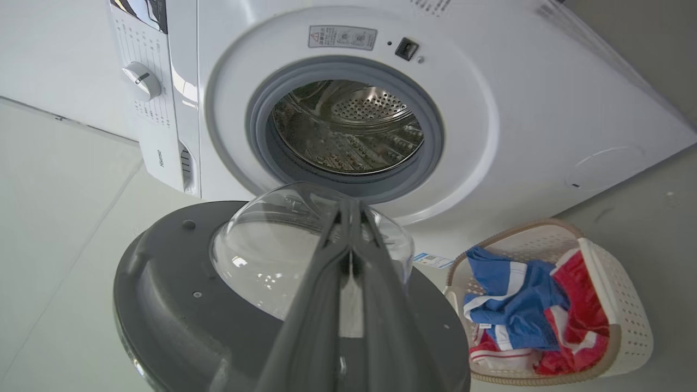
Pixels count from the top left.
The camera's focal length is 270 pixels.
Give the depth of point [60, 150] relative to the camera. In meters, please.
The z-distance from the camera to point [60, 150] is 1.196 meters.
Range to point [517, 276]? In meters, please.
The camera sees point [517, 276] at a depth of 0.509 meters.
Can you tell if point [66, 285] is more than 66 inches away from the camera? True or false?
False
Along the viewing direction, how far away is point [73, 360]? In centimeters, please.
Seen from the camera, point [73, 360] lies at a depth of 85.3 centimeters.
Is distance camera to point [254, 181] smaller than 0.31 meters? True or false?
False
